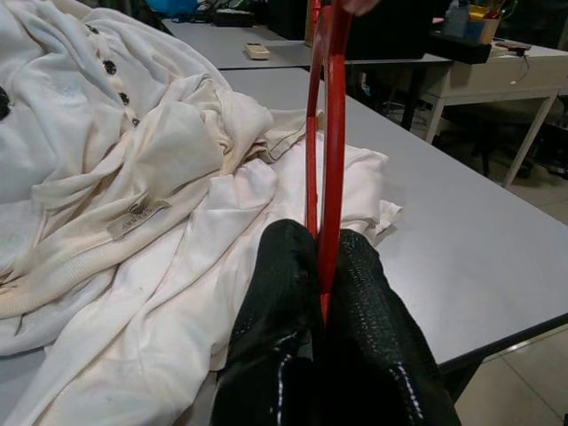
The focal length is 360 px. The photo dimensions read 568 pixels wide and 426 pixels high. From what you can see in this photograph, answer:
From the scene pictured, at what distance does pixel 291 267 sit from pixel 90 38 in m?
0.305

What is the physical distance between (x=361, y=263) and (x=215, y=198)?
203 mm

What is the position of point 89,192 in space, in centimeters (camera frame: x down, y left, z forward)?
(-1.6, 13.7, 25.0)

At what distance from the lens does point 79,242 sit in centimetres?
23.0

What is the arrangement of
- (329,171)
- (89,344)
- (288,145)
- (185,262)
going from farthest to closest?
(288,145), (185,262), (89,344), (329,171)

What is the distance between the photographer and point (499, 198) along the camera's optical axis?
39.2 centimetres

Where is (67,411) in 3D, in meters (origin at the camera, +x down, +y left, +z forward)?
(0.091, 0.099, 0.164)

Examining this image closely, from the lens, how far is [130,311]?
0.215 meters

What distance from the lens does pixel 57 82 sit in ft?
0.837

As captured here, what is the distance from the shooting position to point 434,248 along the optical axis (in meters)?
0.313

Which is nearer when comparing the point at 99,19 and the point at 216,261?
the point at 216,261

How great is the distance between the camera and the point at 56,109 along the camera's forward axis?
0.248 metres

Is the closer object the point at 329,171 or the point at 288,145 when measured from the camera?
the point at 329,171

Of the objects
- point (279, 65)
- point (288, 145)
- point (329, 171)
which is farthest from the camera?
point (279, 65)

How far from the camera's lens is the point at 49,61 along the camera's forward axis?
0.839 feet

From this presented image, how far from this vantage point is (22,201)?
0.236 metres

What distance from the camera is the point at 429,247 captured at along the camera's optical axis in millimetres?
315

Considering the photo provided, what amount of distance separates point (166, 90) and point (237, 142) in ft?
0.279

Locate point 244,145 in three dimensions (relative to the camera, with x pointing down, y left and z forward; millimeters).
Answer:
(-57, 32, 296)

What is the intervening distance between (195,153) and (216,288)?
101mm

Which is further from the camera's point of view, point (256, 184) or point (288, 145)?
point (288, 145)

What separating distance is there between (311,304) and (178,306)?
179 mm

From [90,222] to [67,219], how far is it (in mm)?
19
